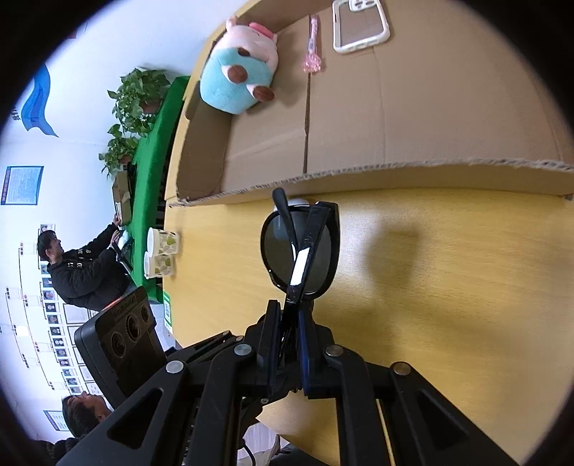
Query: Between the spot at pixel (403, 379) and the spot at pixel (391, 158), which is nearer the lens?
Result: the spot at pixel (403, 379)
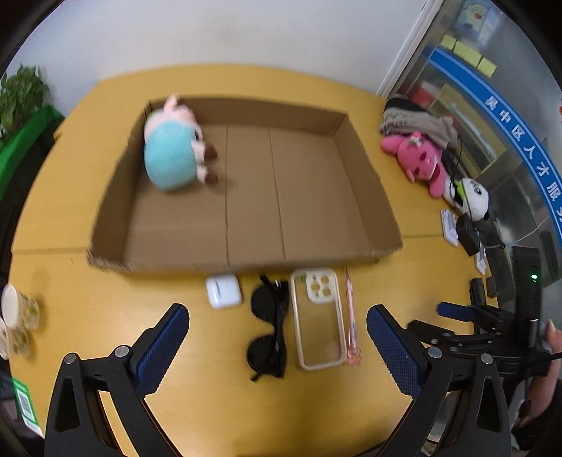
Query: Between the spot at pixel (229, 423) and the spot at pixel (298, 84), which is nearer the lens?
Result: the spot at pixel (229, 423)
